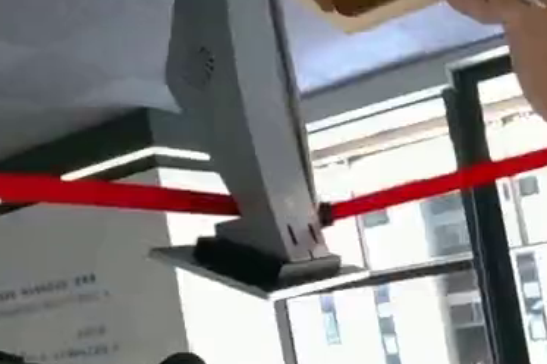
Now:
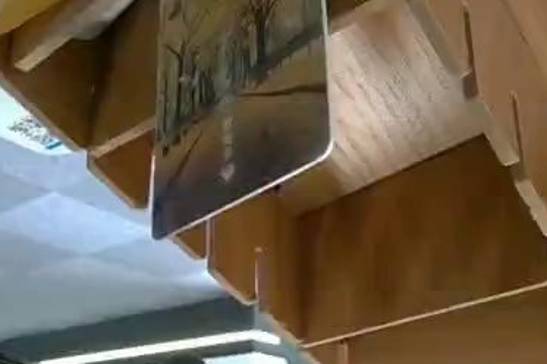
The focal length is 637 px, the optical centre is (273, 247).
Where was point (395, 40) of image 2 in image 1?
out of view
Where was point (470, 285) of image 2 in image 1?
out of view
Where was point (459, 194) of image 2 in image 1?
out of view
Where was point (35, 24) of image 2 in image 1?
out of view
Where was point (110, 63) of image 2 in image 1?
out of view
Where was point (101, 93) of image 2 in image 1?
out of view
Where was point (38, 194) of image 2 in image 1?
out of view
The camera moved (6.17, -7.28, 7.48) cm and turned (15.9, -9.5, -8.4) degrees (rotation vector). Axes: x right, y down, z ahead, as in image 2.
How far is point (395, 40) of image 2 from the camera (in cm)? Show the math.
Same point in image 1: out of view, so can't triangulate
Depth by eye ~ 17.6 cm
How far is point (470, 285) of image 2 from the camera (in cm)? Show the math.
Same point in image 1: out of view, so can't triangulate
Depth by eye ~ 18.8 cm
